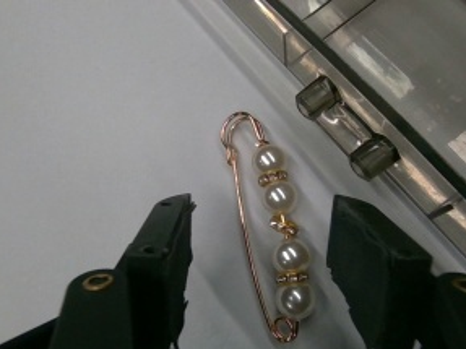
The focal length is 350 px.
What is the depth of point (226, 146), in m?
0.126
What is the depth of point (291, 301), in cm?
10.5
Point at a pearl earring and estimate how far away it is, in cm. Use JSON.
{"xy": [291, 254], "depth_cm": 10.8}
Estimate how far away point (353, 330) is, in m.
0.105
